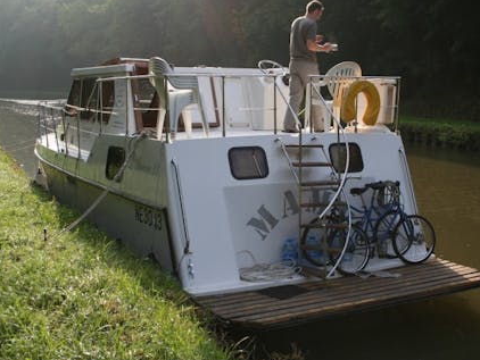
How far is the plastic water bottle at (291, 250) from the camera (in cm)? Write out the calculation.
Edge pixels: (294, 237), (294, 264)
Physical size ≈ 31.5 cm
Apparent size = 264 − 237 = 27 px
Focal length ≈ 600 px
Depth = focal length × physical size ÷ apparent size = 600 × 31.5 ÷ 27 = 700.0 cm
